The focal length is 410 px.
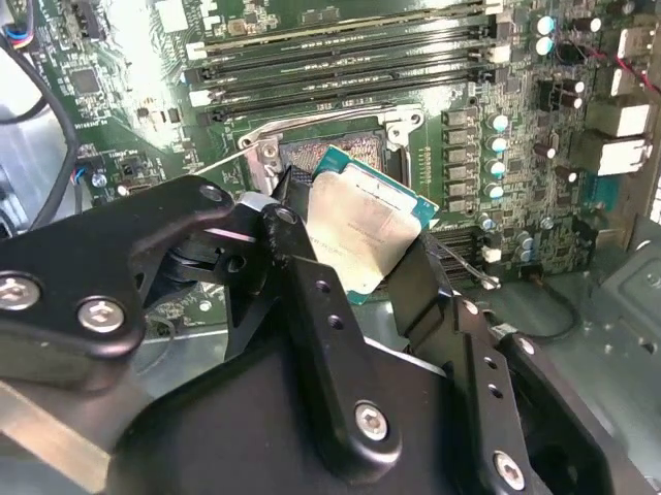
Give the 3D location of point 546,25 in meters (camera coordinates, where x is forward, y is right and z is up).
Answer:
(0.200, 0.108, 0.109)

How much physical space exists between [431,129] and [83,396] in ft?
0.696

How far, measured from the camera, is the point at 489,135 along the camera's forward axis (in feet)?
0.762

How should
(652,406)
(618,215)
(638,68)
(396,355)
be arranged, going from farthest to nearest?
(618,215) > (638,68) > (652,406) > (396,355)

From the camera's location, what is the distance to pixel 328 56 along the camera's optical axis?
207 mm

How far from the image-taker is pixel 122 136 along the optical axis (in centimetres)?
22.3

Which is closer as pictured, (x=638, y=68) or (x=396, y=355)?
(x=396, y=355)

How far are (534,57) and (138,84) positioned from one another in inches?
8.20

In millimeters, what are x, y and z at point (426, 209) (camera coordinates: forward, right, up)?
(147, 35, 12)

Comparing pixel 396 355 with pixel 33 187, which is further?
pixel 33 187

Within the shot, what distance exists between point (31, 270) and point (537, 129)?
24.7 cm

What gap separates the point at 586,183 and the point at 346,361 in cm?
24.0

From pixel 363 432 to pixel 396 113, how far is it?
193 millimetres

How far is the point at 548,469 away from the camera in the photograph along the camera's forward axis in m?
0.094

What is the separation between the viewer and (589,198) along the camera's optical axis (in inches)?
9.84

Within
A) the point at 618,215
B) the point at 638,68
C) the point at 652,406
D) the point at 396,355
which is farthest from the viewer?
the point at 618,215

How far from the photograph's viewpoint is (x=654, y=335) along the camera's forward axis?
0.193 meters

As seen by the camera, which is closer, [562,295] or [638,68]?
[638,68]

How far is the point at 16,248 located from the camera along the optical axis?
0.066 m

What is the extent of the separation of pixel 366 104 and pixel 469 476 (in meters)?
0.192

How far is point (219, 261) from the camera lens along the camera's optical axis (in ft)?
0.350

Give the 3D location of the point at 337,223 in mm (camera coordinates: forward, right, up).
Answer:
(147, 3, 8)

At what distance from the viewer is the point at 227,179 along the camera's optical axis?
23.8cm
